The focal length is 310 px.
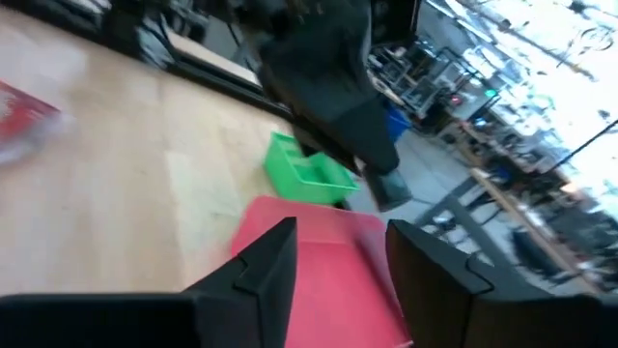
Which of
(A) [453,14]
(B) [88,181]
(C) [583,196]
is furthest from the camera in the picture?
(A) [453,14]

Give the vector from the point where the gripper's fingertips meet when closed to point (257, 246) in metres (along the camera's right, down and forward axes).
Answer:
(-0.024, -0.001, -0.028)

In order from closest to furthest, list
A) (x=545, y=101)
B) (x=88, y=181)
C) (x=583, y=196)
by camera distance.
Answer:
(x=88, y=181) → (x=583, y=196) → (x=545, y=101)

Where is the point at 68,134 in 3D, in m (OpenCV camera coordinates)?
(-0.259, -0.045, 0.331)

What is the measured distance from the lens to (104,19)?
0.466 meters

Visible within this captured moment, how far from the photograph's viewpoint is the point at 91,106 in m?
0.382

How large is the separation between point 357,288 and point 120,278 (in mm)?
307

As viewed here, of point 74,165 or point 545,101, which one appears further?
point 545,101

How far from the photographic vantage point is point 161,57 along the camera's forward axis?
52.6 centimetres

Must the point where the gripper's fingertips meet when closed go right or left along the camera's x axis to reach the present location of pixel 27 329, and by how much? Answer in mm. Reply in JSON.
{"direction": "left", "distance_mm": 44}

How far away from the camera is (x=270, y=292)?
6.8 centimetres

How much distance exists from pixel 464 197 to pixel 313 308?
8.539 ft

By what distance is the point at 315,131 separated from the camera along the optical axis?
0.178 m

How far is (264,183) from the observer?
1.630 ft

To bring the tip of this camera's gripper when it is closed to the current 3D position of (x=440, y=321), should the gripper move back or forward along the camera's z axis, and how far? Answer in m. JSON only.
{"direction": "back", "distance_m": 0.039}

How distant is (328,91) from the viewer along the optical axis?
5.95 inches

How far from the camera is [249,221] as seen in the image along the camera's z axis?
34.1cm

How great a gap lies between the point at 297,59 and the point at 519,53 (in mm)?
5304

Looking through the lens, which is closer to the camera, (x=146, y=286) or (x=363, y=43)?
(x=363, y=43)

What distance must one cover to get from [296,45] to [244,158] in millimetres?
385

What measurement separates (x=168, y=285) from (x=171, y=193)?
0.382 ft

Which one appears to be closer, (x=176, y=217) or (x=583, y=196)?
(x=176, y=217)

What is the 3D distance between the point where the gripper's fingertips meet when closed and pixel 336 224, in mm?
360

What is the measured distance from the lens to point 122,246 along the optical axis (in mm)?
284

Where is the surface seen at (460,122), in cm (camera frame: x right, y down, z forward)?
(232.6, -84.4, 483.6)

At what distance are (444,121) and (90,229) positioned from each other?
5359 millimetres

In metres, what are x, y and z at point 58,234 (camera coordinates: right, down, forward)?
(-0.210, 0.048, 0.258)
